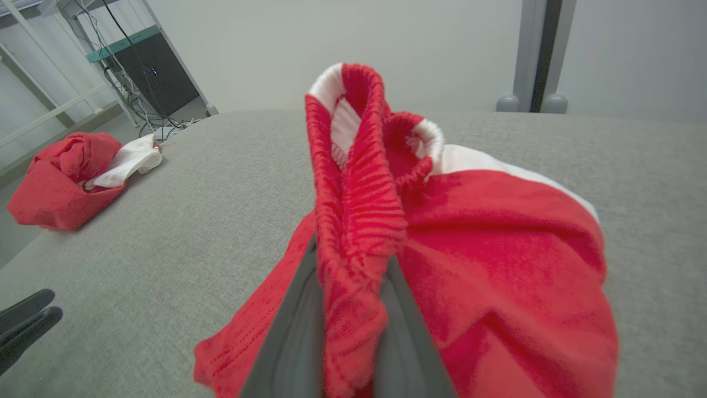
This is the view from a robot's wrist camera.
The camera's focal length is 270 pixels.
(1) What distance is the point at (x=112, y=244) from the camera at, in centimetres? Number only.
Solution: 26.8
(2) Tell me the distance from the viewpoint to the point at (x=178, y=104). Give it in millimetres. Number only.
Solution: 1660
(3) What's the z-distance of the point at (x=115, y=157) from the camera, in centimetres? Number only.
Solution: 36.7
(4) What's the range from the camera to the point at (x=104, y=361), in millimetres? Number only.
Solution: 171
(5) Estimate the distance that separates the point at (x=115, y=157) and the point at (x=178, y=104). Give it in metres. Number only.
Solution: 1.583
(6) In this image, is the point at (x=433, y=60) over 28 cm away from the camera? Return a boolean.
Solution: true
